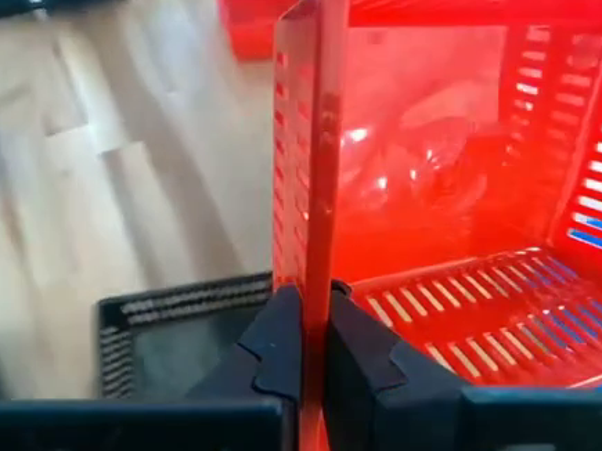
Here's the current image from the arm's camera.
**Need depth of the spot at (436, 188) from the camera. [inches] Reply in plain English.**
Along the camera's viewing axis, the spot at (436, 188) is 9.5 in out.

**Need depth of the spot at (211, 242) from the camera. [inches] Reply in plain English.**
Along the camera's viewing axis, the spot at (211, 242) is 16.5 in out.

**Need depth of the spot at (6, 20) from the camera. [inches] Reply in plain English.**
Along the camera's viewing axis, the spot at (6, 20) is 19.3 in out.

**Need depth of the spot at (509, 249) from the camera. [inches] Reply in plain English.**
Along the camera's viewing axis, the spot at (509, 249) is 10.6 in out.

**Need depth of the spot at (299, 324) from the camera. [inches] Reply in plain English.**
Along the camera's viewing axis, the spot at (299, 324) is 3.3 in out.

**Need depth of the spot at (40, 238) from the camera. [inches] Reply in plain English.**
Along the camera's viewing axis, the spot at (40, 238) is 15.6 in out.

